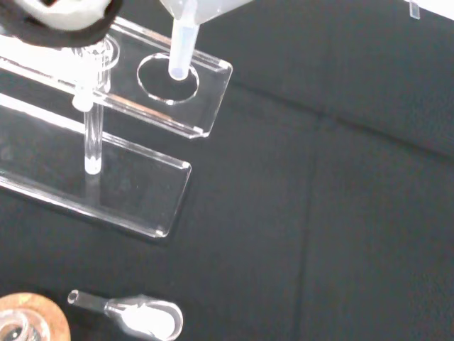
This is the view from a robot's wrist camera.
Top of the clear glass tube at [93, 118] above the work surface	10.2 cm
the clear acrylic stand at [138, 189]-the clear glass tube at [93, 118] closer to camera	The clear glass tube
